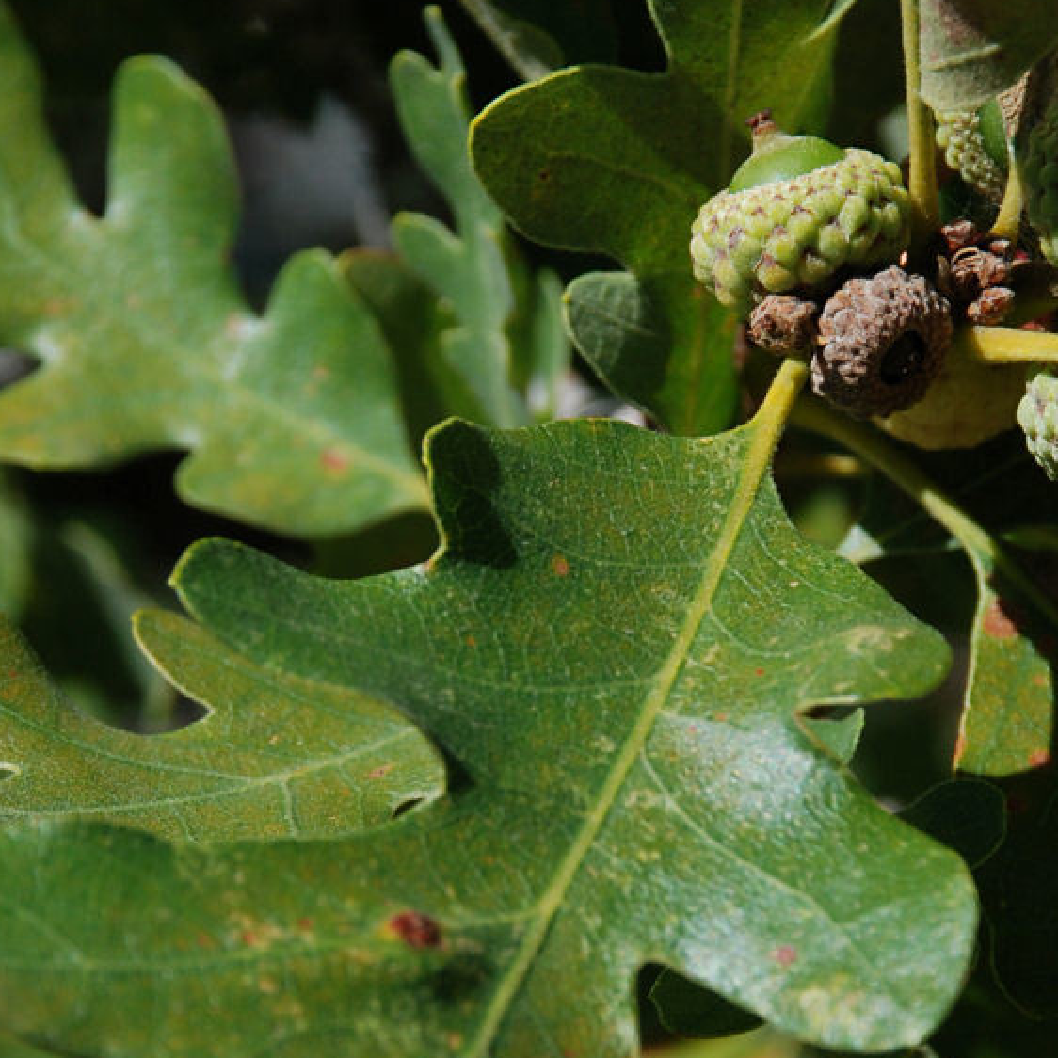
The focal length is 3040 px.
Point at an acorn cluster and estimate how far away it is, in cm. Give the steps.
Position in the image: (825, 270)
Edge pixels: (753, 121), (917, 398)
Apparent size = sqrt((917 - 753)^2 + (398 - 121)^2) = 322 px
Actual size: about 1.9 cm
Distance = focal length * actual size / apparent size = 3040 * 1.9 / 322 = 17.9 cm
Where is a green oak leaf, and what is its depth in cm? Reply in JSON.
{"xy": [420, 915], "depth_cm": 15.8}
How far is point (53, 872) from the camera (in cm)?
15.6
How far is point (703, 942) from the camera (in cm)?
16.0
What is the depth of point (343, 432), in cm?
24.0
